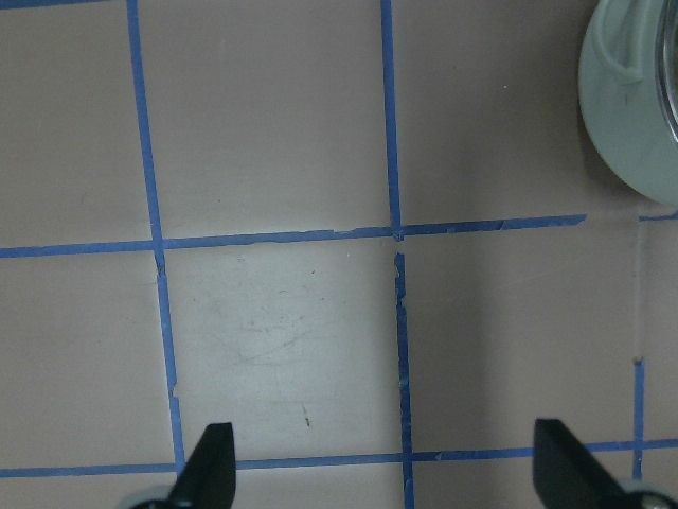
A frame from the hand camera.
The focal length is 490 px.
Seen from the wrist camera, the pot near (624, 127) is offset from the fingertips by 219 millimeters right.
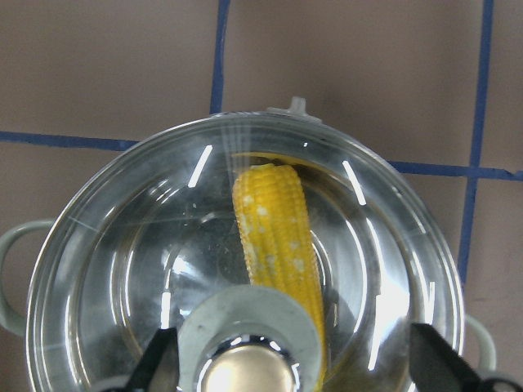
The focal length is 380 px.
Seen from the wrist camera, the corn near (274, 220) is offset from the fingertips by 5 millimeters left.
